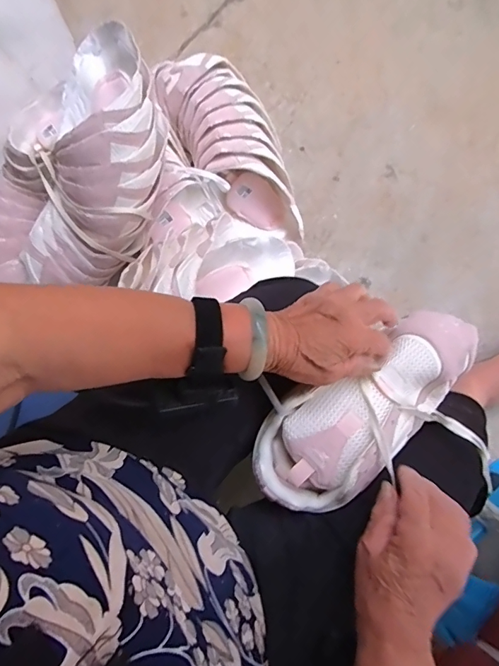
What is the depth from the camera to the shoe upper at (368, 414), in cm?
40.7
